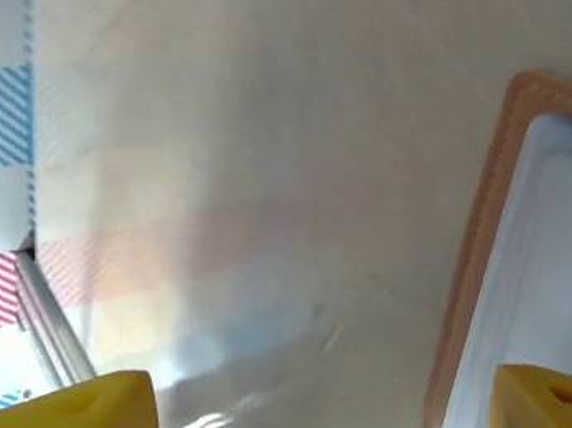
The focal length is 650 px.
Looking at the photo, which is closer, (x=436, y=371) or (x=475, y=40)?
(x=475, y=40)

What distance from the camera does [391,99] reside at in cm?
16.8

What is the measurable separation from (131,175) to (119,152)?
0.053 feet

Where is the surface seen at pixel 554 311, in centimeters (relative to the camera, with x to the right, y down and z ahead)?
(5.8, 2.1, 13.9)

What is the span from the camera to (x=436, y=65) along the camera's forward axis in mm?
153

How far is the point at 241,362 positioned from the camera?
0.868 feet

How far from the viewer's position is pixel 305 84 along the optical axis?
0.643ft

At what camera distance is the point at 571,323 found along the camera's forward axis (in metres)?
0.137

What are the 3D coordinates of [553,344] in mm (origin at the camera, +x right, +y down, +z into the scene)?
(58, 28, 141)

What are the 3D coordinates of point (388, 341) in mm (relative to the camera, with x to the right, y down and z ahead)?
(29, 36, 188)

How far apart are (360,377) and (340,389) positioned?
1.2 cm

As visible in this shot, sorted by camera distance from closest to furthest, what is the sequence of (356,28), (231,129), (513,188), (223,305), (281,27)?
(513,188), (356,28), (281,27), (231,129), (223,305)

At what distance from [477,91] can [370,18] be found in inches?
1.56

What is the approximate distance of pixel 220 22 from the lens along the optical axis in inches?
9.07

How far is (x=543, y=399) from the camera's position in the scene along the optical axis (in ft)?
0.258

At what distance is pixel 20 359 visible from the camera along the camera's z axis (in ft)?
2.142

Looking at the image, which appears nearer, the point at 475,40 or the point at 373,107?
the point at 475,40

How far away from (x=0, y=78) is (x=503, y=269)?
454mm

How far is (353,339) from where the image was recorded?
0.661ft

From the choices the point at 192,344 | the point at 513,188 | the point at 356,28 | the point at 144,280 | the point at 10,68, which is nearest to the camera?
the point at 513,188

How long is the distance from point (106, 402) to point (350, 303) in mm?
124

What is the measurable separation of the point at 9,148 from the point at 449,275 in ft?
1.502

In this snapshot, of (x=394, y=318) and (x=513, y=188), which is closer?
(x=513, y=188)
